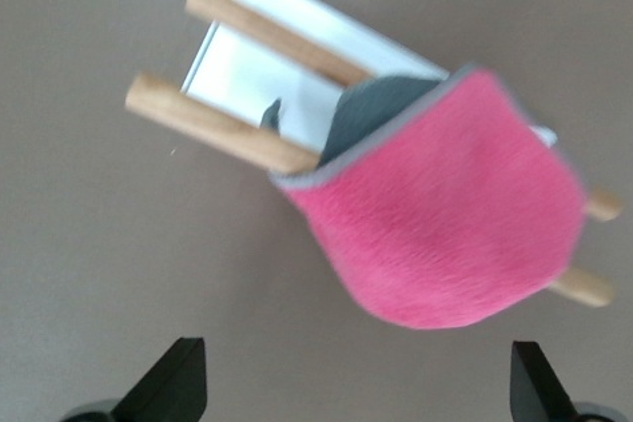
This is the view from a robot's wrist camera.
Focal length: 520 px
How far apart are the fingertips and the pink-red towel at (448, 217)? Answer: 5.8 centimetres, roughly.
